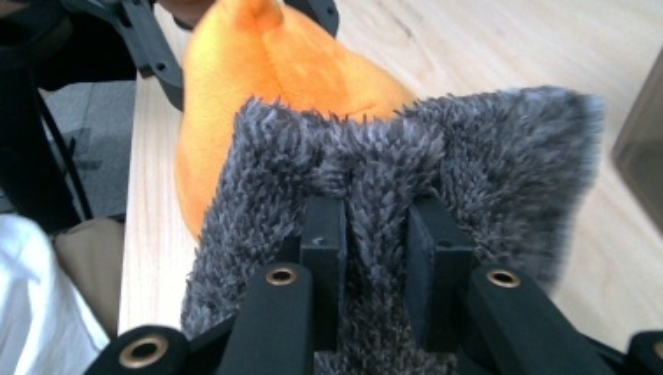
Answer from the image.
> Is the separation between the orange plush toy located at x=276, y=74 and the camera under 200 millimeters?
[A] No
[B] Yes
B
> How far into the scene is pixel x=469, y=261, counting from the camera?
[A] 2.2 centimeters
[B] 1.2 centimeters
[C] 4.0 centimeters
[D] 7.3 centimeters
D
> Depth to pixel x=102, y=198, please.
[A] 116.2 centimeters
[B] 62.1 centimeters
A
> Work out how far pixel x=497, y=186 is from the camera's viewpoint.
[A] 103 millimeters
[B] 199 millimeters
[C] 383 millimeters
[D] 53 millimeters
A
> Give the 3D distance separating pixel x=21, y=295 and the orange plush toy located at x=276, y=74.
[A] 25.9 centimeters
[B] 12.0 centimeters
A
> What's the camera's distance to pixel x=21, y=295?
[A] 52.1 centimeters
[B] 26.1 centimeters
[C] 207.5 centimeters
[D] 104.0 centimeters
B
